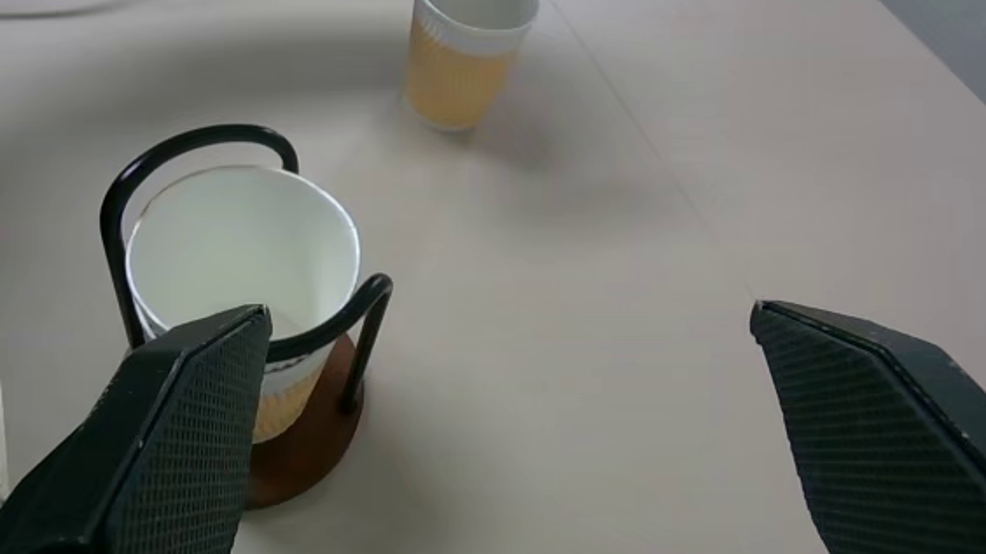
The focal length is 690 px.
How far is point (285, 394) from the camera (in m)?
0.246
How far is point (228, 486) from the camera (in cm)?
8.4
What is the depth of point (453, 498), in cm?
31.5
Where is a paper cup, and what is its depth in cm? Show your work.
Location: (476, 7)
Endpoints: (413, 20), (511, 65)
Size in the image = √((511 - 413)² + (65 - 20)²) = 108 px
True size ≈ 6.5 cm
Distance from the camera = focal length · true size / size in the image = 690 · 6.5 / 108 = 41.5 cm
